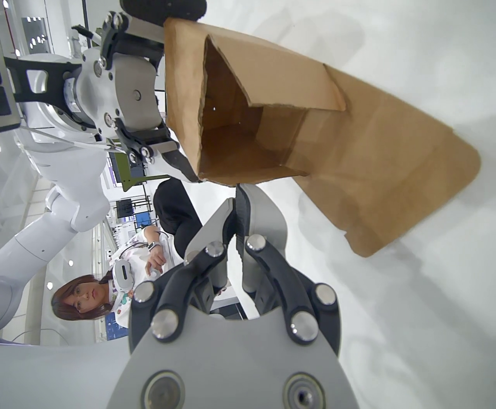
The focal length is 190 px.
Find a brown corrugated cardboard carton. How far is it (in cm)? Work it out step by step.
Pixel: (343, 161)
Edge pixels: (166, 75), (440, 206)
Size in the image = √((440 - 166)² + (206 - 75)²) = 304 px
True size ≈ 17.6 cm
Depth = focal length × true size / size in the image = 190 × 17.6 / 304 = 11.0 cm
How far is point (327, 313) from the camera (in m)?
0.067
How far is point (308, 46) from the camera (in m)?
0.123
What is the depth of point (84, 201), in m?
0.368
